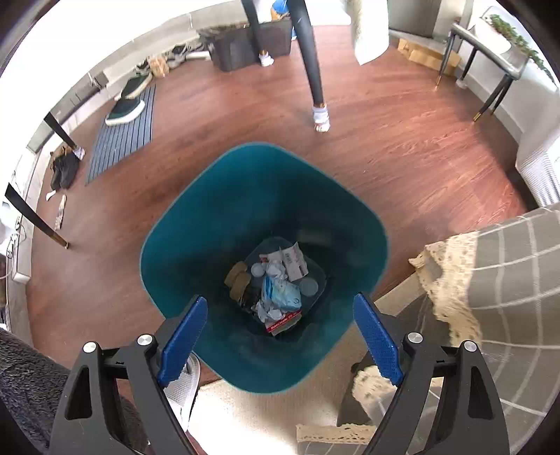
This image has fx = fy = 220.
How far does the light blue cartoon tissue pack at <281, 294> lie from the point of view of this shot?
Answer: 38.0cm.
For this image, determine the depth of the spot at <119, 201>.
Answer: 58.2cm.
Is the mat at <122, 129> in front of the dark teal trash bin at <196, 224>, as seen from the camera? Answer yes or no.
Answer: No.
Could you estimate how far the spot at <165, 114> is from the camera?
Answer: 70.6cm.
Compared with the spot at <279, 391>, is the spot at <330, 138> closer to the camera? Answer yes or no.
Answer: No.
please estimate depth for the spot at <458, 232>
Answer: 47.0cm.
